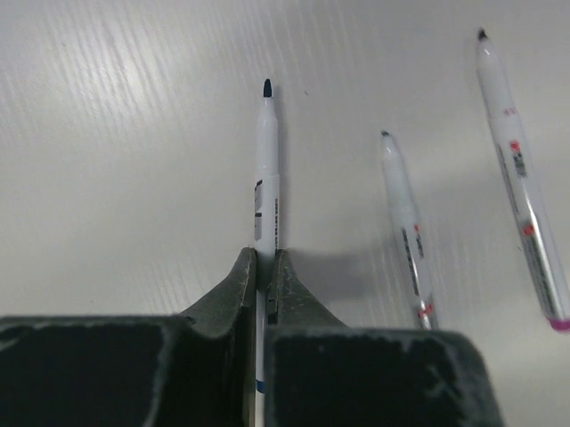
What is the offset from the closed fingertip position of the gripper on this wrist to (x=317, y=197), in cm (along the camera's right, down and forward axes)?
(1.3, -2.6, -0.4)

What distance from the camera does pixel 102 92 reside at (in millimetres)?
138

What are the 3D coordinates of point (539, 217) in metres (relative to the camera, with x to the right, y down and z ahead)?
(0.106, 0.001, 0.143)

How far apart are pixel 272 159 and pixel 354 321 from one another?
0.267ft

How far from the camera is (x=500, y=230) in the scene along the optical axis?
148mm

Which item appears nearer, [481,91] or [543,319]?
[481,91]

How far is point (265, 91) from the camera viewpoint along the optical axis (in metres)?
0.134

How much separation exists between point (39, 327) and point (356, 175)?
12.6cm

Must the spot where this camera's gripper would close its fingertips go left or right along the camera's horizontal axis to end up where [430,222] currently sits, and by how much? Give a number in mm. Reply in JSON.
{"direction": "right", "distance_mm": 61}

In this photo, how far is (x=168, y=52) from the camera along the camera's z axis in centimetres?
13.4

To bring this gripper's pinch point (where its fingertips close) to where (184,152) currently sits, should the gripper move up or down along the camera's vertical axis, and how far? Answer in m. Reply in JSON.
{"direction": "up", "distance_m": 0.045}

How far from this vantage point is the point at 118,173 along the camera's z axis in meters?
0.145

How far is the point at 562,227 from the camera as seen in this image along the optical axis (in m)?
0.148

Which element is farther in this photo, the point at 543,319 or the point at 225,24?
the point at 543,319

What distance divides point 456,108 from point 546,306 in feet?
0.319

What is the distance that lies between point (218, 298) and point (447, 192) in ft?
0.346

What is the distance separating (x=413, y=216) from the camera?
0.144m

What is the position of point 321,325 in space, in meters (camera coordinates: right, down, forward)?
(0.008, 0.024, 0.076)

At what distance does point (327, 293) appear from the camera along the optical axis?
0.155 meters

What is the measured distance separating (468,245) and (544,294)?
0.042 meters

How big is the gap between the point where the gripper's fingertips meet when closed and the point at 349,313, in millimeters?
39

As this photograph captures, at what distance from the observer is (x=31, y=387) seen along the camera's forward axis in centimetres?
3.0

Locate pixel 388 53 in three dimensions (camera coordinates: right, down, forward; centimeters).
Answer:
(4.0, -6.3, 13.4)

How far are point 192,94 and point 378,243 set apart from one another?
0.322ft
